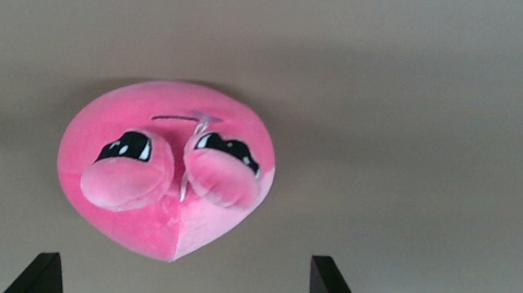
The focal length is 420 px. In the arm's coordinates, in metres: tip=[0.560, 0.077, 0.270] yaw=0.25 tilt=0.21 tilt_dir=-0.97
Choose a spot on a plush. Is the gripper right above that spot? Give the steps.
Plush: at (166, 160)
Spot straight below the gripper: (187, 157)
Gap right in the image ≈ -0.013 m
Gap up in the image ≈ 0.000 m
Image right, in the arm's axes = (cos(yaw), sin(yaw)) = (cos(0.25), sin(0.25)) = (0.969, 0.247)
Image up, in the arm's axes = (-sin(yaw), cos(yaw)) = (-0.247, 0.969)
Move = gap right · image right + gap up · image up = -0.013 · (0.969, 0.247) + 0.000 · (-0.247, 0.969) = (-0.013, -0.003) m
New position = tip + move = (0.560, 0.077) + (-0.013, -0.003) = (0.547, 0.074) m
Length of the move = √((-0.013)² + (-0.003)²) = 0.013 m
Lined up (within 0.02 m)? 0.013 < 0.02, so yes
